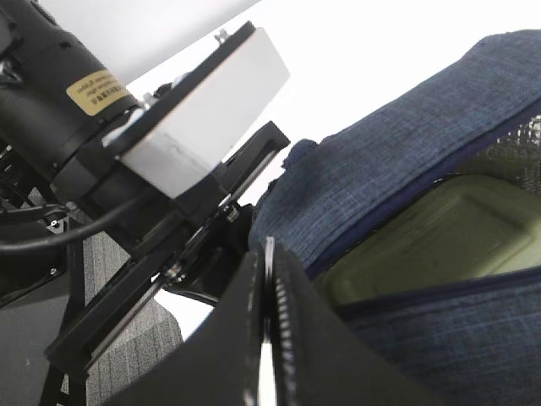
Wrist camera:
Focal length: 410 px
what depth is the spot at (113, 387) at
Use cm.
Approximately 124.6 centimetres.
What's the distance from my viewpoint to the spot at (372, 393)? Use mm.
Roughly 58 millimetres from the viewpoint.
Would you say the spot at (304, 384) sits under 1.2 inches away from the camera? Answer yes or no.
No.
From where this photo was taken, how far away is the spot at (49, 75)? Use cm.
Looks like 17.4 centimetres.
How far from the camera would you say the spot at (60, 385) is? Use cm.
About 44.1 centimetres from the camera.
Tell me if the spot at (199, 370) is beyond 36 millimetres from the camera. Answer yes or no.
Yes.
